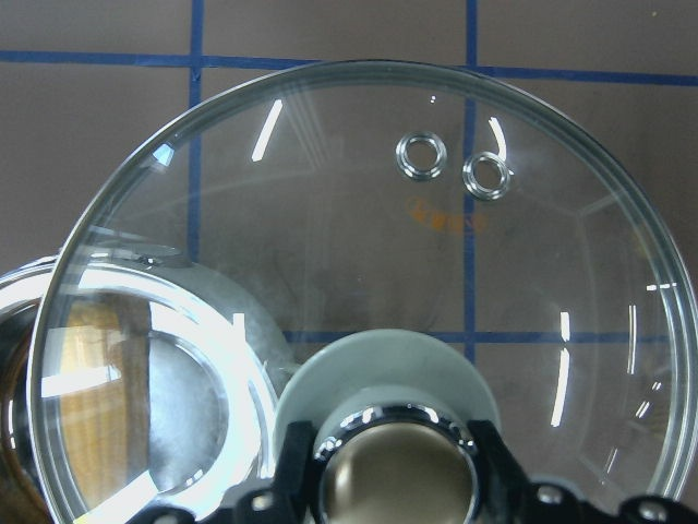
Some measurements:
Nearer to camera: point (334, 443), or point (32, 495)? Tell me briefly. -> Point (334, 443) is nearer the lens.
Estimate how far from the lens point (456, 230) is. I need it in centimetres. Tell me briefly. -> About 37.5 cm.
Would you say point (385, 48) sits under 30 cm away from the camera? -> No
